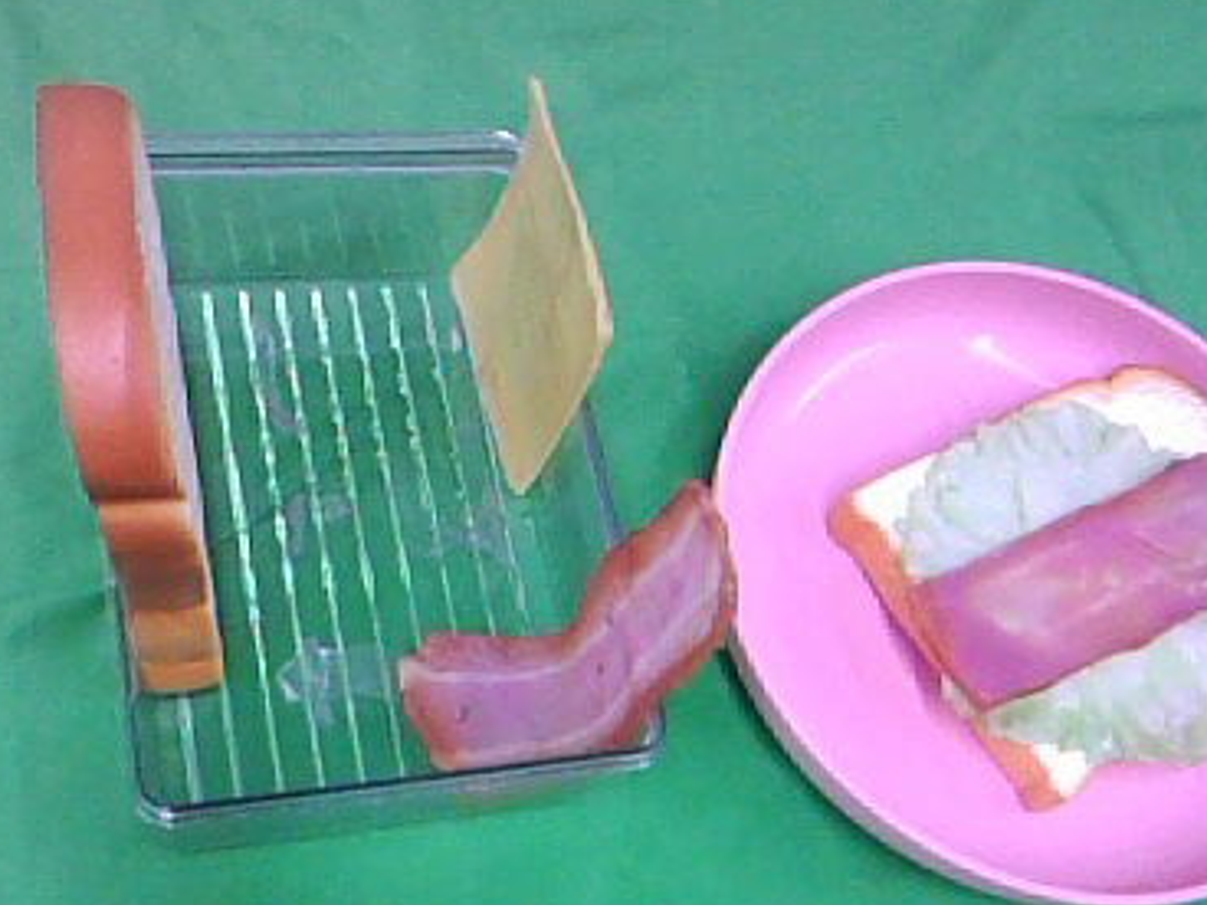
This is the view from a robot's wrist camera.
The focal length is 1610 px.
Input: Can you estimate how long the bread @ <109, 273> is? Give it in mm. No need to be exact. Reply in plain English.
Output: Lengthwise, the bread @ <109, 273> comes in at around 149 millimeters.
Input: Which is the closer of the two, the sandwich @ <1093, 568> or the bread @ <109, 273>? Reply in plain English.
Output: For the sandwich @ <1093, 568> versus the bread @ <109, 273>, closer to the camera is the bread.
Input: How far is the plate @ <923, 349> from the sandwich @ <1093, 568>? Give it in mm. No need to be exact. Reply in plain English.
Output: The straight-line distance between the plate @ <923, 349> and the sandwich @ <1093, 568> is 93 millimeters.
